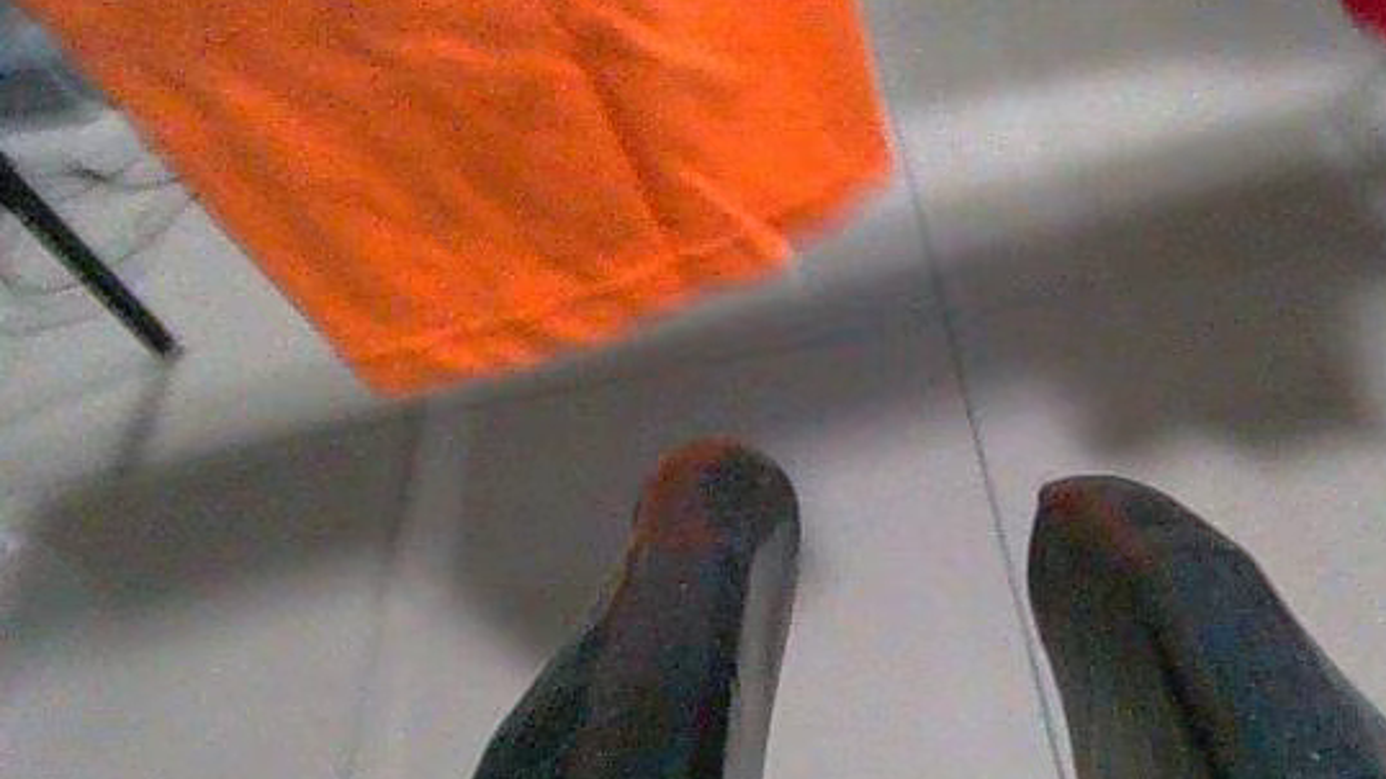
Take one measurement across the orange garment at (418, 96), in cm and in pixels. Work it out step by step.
Real size ≈ 21.6 cm
Opposite edges: (114, 96), (873, 96)
Apparent size = 873 − 114 = 759 px
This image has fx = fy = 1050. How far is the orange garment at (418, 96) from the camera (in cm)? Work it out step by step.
Depth = focal length × real size ÷ apparent size = 1050 × 21.6 ÷ 759 = 29.9 cm
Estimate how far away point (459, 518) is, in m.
0.942
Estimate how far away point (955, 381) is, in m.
0.964
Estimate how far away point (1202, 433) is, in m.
0.888
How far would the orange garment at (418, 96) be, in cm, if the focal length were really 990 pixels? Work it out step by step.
Depth = focal length × real size ÷ apparent size = 990 × 21.6 ÷ 759 = 28.2 cm
